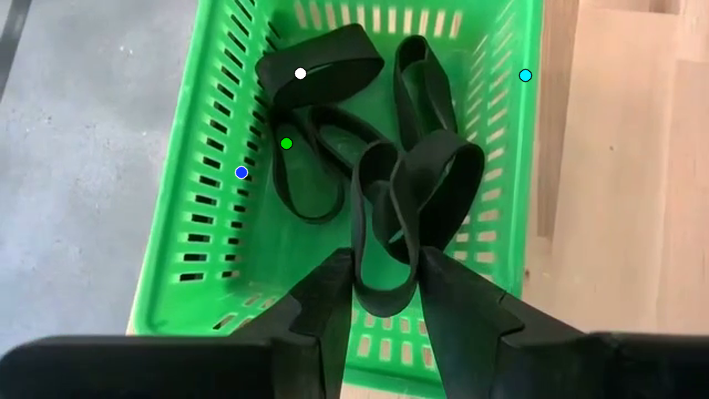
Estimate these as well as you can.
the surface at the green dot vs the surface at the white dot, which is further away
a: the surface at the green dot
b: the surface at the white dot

a

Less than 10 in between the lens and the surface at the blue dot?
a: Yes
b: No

a

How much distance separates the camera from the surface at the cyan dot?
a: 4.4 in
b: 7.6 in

a

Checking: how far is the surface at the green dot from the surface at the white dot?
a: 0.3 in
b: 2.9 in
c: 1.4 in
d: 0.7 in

c

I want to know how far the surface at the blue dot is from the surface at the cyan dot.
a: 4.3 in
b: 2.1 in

a

